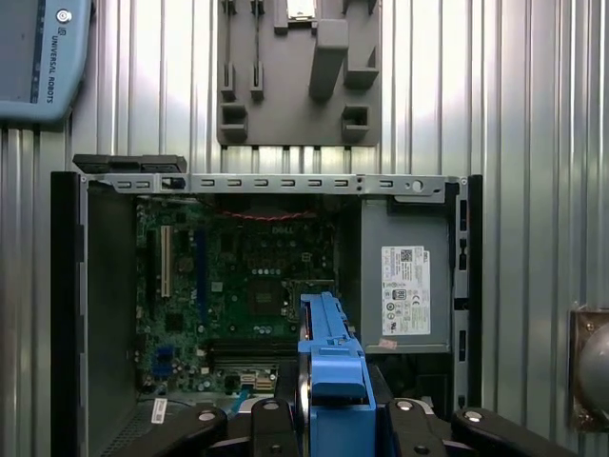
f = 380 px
[request] How far away does the spot at <31, 180> sit from the point where this was shot (cm)? Number only.
[reply] 47.4
[request] The spot at <9, 188> or the spot at <472, 265>: which one is farther away from the camera?
[reply] spot at <9, 188>
[request] What distance separates the spot at <170, 58> from the spot at <472, 265> (cm)? Number only.
[reply] 43.6
[request] How far from the spot at <356, 351> is the spot at <160, 112> (cm)? Number only.
[reply] 44.7
[request] What is the Euclidean distance between the spot at <9, 188> and the spot at <31, 180> (cm)? Number only.
[reply] 2.9
[request] How far into the scene is the spot at <164, 99>, counting from the camera (cm)? Number only.
[reply] 48.2
[request] Depth to the spot at <170, 58>, please. (Unit: cm) Number only.
[reply] 48.2
[request] What's the distance from my viewpoint to the spot at <356, 351> (cm)? Number only.
[reply] 13.8
